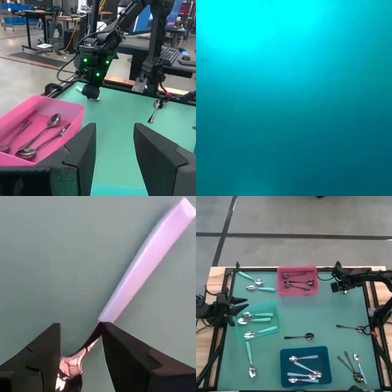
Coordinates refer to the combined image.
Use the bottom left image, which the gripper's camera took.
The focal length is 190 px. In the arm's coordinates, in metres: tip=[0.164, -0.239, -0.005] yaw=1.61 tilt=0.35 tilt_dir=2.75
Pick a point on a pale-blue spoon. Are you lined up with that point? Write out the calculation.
Pale-blue spoon: at (146, 258)
Going straight down, the gripper lands at: (85, 333)
Error right in the picture: about 0.037 m
Error up in the picture: about 0.046 m
Picture right, in the arm's axes = (cos(yaw), sin(yaw)) = (cos(1.61), sin(1.61)) = (-0.039, 0.999)
Picture up, in the arm's axes = (-sin(yaw), cos(yaw)) = (-0.999, -0.039)
Move = error right * picture right + error up * picture up = 0.037 * (-0.039, 0.999) + 0.046 * (-0.999, -0.039) = (-0.047, 0.035) m
Target = tip + move = (0.164, -0.239) + (-0.047, 0.035) = (0.117, -0.204) m
Length of the move = sqrt((-0.047)^2 + 0.035^2) = 0.059 m
Lined up (within 0.02 m)? 0.059 >= 0.02, so no
